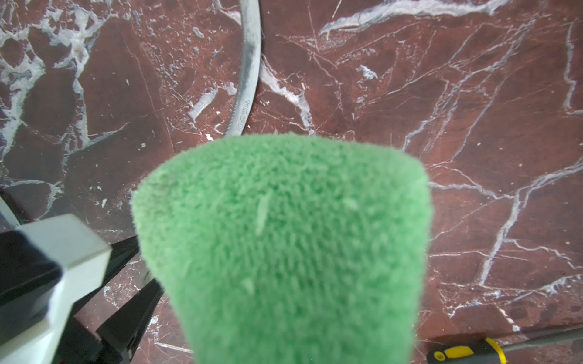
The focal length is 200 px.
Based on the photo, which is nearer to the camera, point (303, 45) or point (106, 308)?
point (303, 45)

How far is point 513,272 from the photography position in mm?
177

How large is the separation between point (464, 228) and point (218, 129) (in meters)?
0.225

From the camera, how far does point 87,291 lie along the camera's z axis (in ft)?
0.330

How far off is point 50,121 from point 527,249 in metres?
0.443

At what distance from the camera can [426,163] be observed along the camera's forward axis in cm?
16.5

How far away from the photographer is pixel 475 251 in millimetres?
177

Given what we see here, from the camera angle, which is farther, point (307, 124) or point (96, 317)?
point (96, 317)

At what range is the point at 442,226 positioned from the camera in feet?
0.575

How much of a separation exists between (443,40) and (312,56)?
0.303ft

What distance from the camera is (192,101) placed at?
0.176m

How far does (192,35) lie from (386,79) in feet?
0.511

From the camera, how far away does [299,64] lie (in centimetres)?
15.9

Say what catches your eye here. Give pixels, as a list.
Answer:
- fuzzy green rag (284, 237)
- screwdriver (467, 353)

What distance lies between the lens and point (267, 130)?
174mm

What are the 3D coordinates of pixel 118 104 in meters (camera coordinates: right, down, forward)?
(-0.151, -0.062, 0.185)

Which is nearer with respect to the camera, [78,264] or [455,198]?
[78,264]

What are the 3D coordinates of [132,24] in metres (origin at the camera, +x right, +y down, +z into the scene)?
(-0.126, -0.118, 0.167)
